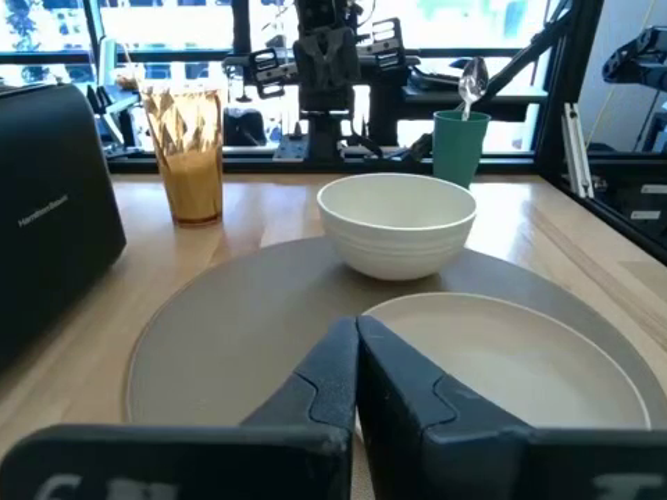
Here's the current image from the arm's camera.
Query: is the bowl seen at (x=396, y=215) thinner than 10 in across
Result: Yep.
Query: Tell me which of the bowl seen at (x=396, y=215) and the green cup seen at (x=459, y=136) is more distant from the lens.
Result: The green cup lies farther out.
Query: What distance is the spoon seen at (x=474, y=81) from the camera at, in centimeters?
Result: Estimated at 67.4 cm.
